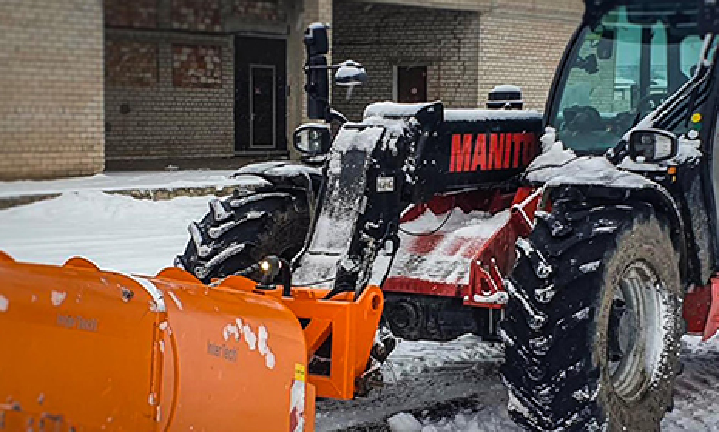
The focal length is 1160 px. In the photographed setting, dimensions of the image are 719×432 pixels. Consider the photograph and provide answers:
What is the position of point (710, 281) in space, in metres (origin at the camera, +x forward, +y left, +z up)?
(5.64, -1.73, -0.32)

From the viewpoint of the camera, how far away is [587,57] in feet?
19.6

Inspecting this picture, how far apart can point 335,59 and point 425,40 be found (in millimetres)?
1635

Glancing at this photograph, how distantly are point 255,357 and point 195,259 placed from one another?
1.31 m

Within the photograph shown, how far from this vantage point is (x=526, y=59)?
15503 millimetres

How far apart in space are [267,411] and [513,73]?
1280 centimetres

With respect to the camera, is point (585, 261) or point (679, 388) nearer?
point (585, 261)

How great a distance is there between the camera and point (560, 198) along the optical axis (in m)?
4.98

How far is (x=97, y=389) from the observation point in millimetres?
4606

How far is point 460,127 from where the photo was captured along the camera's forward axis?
542cm

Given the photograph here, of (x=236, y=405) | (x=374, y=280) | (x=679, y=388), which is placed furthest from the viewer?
(x=679, y=388)

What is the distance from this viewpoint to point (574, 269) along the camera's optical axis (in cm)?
461

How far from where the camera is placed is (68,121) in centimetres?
1451

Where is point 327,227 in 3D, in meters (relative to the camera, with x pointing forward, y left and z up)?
(4.98, 0.13, -0.05)

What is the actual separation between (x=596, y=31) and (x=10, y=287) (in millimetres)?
3161

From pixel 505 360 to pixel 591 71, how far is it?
6.32 ft

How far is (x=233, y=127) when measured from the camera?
828 inches

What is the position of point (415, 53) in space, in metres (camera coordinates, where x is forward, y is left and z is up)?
(19.32, -0.94, 2.69)

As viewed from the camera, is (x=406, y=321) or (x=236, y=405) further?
(x=406, y=321)

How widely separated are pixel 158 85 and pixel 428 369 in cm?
1423

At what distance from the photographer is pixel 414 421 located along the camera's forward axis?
536 centimetres

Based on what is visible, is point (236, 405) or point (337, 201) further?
point (337, 201)

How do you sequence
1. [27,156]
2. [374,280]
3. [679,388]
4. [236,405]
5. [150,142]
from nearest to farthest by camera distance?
[236,405]
[374,280]
[679,388]
[27,156]
[150,142]
